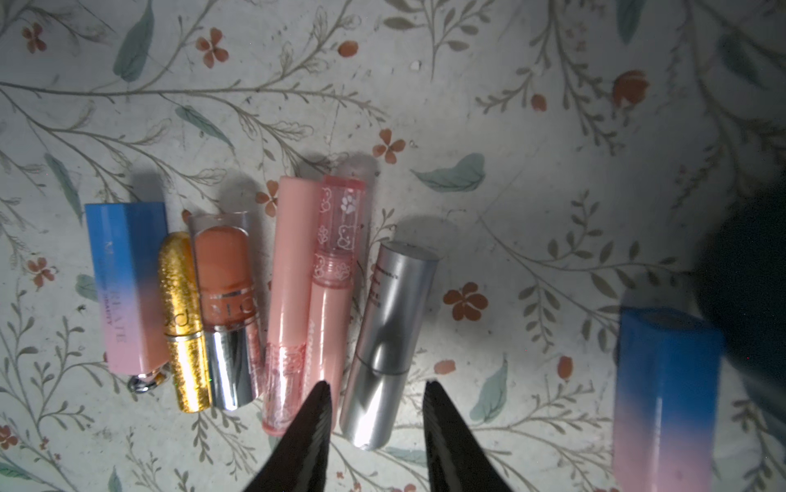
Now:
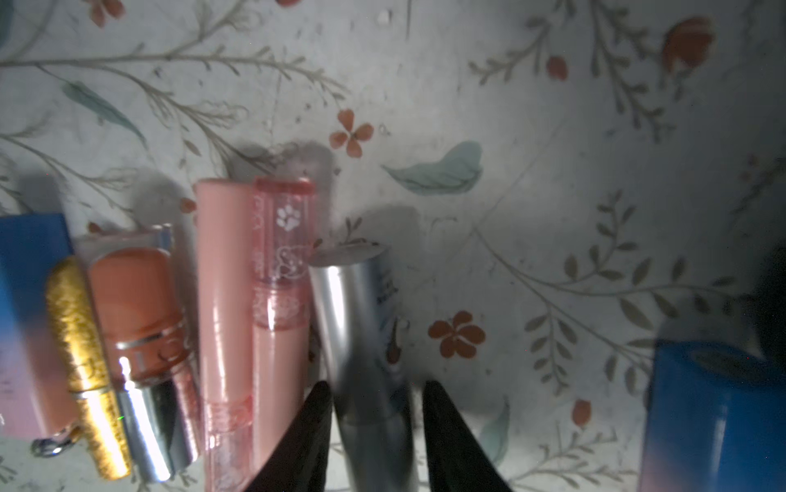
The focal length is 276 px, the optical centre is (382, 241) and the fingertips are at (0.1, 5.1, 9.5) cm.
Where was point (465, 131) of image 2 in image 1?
[472, 146]
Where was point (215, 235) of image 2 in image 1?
[290, 216]
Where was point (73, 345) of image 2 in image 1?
[175, 298]
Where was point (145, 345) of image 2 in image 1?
[230, 298]
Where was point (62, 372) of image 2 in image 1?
[161, 321]
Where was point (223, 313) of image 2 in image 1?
[291, 275]
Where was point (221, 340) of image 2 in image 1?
[287, 297]
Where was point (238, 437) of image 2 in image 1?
[292, 377]
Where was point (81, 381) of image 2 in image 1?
[177, 328]
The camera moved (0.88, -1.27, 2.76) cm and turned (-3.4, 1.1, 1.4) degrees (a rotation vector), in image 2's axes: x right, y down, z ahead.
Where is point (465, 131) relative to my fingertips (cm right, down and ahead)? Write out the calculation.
Match in image 1: (472, 146)
Lens distortion: small
With the camera's turn undone = (472, 146) rotated by (3.4, -1.1, -1.4) degrees = (466, 126)
Disparity in y = 126 − 131 = -5 px, too small to triangulate
Depth by eye ≈ 7.8 cm
Right of the camera ≈ 2.4 cm
Down from the camera ≈ -2.9 cm
From the fingertips = (right, down, depth) − fingertips = (2.4, -2.9, 7.8) − (0.1, 5.1, 9.5) = (2.3, -8.0, -1.7) cm
Would the fingertips close on that exact spot? no
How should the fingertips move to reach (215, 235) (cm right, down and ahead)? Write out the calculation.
Match in image 1: (290, 216)
Lens distortion: small
With the camera's turn undone = (290, 216) rotated by (3.4, -1.1, -1.4) degrees = (283, 202)
Disparity in x = 283 − 215 = 68 px
Pixels from centre = 283 − 382 = -99 px
Depth = (focal length × move right − pixels from centre × move ahead) ÷ disparity = (276 × 0.88 − (-99) × 2.76) ÷ 68 = (242.88 − (-273.24)) ÷ 68 = 516.12 ÷ 68 = 7.6 cm
Right of the camera = (x − centre x) × depth ÷ focal length = (215 − 382) × 7.6 ÷ 276 = -4.6 cm
Down from the camera = (y − centre y) × depth ÷ focal length = (235 − 241) × 7.6 ÷ 276 = -0.2 cm
From the fingertips = (right, down, depth) − fingertips = (-4.6, -0.2, 7.6) − (0.1, 5.1, 9.5) = (-4.7, -5.3, -1.9) cm
Would the fingertips close on that exact spot? no
